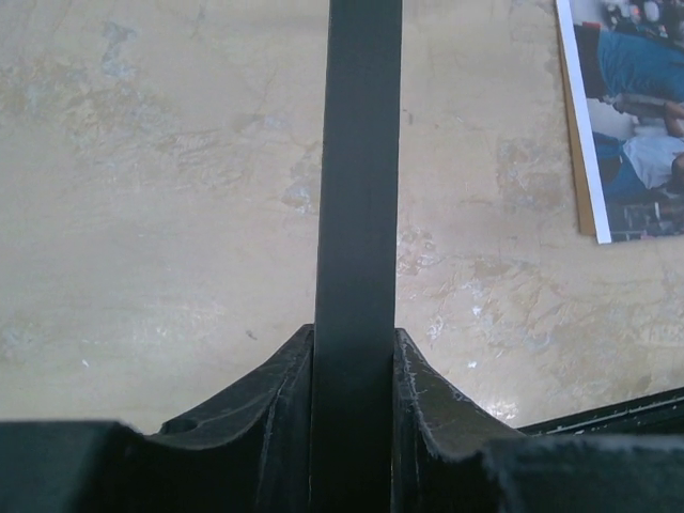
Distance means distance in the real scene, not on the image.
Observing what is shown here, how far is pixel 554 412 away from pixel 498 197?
0.751ft

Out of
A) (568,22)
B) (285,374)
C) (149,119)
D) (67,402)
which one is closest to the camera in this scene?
(285,374)

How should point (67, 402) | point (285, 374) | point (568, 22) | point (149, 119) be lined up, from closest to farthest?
point (285, 374), point (67, 402), point (149, 119), point (568, 22)

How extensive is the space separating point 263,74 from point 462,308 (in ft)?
1.02

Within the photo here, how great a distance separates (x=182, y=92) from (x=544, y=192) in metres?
0.39

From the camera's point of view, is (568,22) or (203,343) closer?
(203,343)

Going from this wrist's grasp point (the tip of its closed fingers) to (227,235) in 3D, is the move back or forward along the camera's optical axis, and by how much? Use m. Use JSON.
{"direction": "forward", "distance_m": 0.303}

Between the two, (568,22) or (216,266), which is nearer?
(216,266)

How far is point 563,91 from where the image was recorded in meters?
0.49

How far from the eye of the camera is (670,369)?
0.46 m

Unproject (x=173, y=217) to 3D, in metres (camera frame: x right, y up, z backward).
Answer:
(-0.159, 0.037, -0.451)

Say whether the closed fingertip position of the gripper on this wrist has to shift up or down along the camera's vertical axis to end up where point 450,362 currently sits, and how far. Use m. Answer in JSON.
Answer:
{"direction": "down", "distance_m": 0.080}

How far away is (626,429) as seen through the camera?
0.45 meters

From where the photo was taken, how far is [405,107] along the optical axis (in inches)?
18.84

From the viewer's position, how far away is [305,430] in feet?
0.36

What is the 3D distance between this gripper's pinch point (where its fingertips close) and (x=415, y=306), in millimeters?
314

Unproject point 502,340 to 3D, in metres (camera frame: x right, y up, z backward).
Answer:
(0.165, -0.086, -0.455)

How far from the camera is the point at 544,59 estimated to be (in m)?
0.49

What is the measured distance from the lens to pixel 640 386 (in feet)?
1.50

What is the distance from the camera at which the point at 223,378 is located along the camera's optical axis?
1.429 feet

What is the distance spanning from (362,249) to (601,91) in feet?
1.66

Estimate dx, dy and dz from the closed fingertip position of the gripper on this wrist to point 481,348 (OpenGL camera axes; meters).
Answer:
(0.137, -0.068, -0.305)

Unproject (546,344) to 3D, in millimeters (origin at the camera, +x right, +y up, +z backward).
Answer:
(212, -91, -457)

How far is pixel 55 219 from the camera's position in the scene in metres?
0.44

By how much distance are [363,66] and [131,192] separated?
0.39 metres

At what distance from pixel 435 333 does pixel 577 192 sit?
21.9 centimetres

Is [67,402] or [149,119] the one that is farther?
[149,119]
